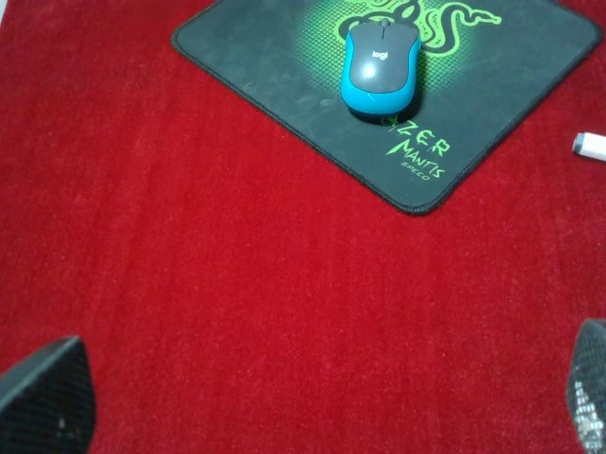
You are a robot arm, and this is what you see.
(1) Please report the left/right offset of the mouse from the gripper. [centimetres] Roughly is fine. Tell me briefly.
Solution: 5 centimeters right or so.
(2) In the camera's picture, would you move the gripper up or down to point at the mouse? Tell me briefly.
Solution: Up, in its own frame.
(3) Camera-to-mouse range? [centimetres] Roughly is fine. Tell me briefly.
Solution: Somewhere near 42 centimeters.
